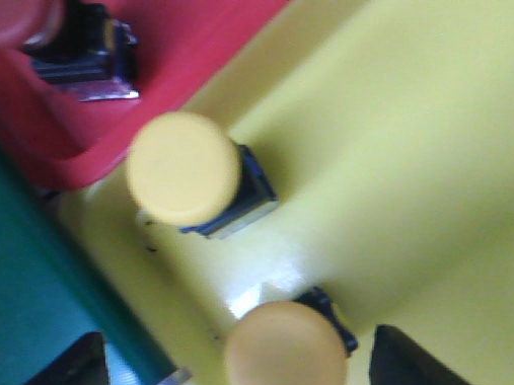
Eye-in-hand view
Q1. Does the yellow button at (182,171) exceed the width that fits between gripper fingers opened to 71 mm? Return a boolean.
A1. false

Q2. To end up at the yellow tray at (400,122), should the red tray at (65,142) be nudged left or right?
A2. right

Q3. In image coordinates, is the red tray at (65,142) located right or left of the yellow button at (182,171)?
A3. left

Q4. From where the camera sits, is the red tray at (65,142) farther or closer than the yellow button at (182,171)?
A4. farther

